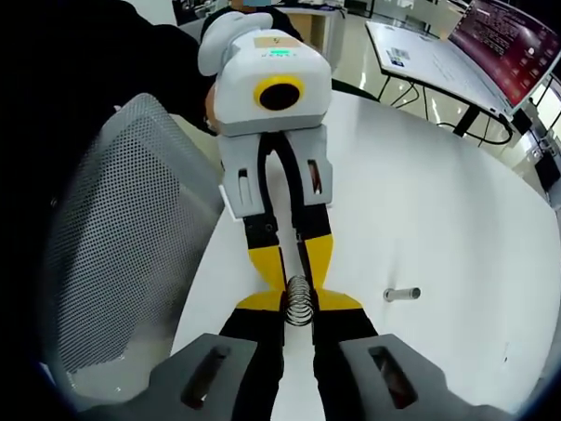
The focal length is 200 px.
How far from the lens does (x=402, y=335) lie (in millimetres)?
165

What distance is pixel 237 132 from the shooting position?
0.413ft

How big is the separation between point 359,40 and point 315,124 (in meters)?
3.269

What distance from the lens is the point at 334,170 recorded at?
26.4cm

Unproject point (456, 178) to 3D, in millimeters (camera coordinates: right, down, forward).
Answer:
(319, -54, 246)

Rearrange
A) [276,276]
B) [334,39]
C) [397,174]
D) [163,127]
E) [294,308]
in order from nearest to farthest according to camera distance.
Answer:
[294,308] < [276,276] < [163,127] < [397,174] < [334,39]

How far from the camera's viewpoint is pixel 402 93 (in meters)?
1.326

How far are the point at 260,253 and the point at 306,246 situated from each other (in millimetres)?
31

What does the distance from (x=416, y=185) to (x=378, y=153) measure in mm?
79

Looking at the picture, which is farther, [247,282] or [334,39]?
[334,39]

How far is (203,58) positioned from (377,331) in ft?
0.963

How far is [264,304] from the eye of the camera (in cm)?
8.9

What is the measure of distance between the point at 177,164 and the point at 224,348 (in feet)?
0.685

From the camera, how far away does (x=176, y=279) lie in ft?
0.792

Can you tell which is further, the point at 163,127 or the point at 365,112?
the point at 365,112

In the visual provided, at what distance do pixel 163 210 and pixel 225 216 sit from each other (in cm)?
8.1

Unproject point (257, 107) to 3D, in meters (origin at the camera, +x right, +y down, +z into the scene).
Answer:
(-0.014, -0.060, 0.102)

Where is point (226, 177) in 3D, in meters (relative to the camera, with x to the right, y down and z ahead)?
(-0.038, -0.023, 0.133)

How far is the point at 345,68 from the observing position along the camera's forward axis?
1.636 m

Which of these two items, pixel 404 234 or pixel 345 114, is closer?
pixel 404 234

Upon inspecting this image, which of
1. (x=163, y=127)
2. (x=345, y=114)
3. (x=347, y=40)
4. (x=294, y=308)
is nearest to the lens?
(x=294, y=308)

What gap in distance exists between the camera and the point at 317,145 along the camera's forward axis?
14.2cm

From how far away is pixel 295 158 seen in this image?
14.0cm
